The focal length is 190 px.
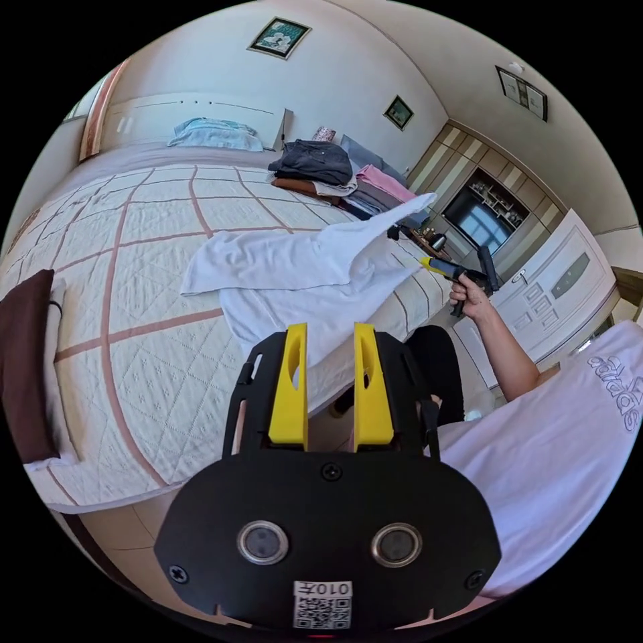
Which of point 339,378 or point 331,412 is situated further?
point 331,412

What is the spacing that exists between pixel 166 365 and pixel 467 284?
53.8 centimetres

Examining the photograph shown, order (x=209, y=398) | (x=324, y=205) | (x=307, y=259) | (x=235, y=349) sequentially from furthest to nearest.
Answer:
(x=324, y=205) → (x=307, y=259) → (x=235, y=349) → (x=209, y=398)

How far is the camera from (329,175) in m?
0.616

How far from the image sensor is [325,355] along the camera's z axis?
28.2cm

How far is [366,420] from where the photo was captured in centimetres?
6.7

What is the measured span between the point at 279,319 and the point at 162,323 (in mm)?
159

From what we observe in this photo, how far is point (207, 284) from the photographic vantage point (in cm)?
23.4

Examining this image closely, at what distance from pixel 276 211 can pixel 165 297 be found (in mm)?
409

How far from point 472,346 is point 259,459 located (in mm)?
2740

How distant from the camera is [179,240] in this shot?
260mm

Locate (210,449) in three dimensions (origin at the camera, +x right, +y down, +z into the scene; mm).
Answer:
(-130, 138, 164)

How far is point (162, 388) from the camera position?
15.1 centimetres

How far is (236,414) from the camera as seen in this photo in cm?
6.9

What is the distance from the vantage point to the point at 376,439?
60mm

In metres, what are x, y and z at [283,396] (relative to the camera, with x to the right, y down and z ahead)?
(-0.017, 0.029, 0.076)

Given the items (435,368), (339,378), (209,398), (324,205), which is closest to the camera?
(209,398)

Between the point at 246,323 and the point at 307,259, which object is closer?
the point at 246,323

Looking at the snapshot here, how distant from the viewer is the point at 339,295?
13.89 inches

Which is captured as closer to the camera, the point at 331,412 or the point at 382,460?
the point at 382,460

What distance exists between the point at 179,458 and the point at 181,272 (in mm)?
251

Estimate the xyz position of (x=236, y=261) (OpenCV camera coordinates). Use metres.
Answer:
(-0.148, -0.113, 0.286)

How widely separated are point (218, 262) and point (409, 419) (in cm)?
32.1
